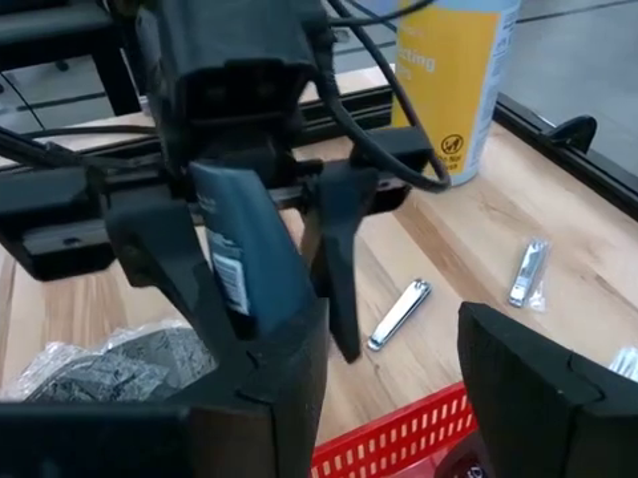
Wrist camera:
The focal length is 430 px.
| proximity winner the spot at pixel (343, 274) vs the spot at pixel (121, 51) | The spot at pixel (343, 274). |
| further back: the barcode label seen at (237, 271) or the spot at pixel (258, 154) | The spot at pixel (258, 154). |
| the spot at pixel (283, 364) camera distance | 70 millimetres. |
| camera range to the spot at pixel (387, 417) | 239 millimetres. |
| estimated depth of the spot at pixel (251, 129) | 185 millimetres. |
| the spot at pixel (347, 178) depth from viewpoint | 186 millimetres. |
